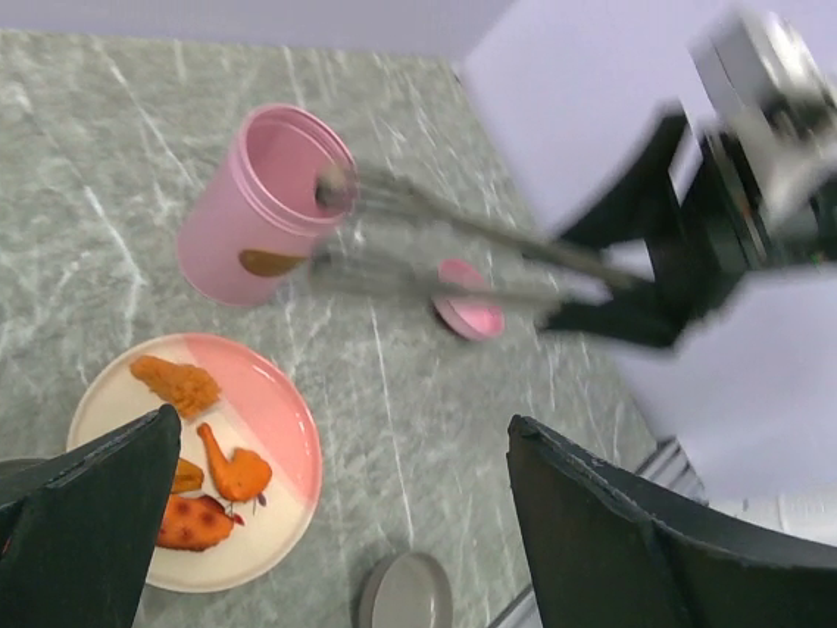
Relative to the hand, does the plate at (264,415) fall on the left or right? Left
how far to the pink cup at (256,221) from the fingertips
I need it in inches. About 12.6 in
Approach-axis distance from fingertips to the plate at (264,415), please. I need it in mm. About 204 mm
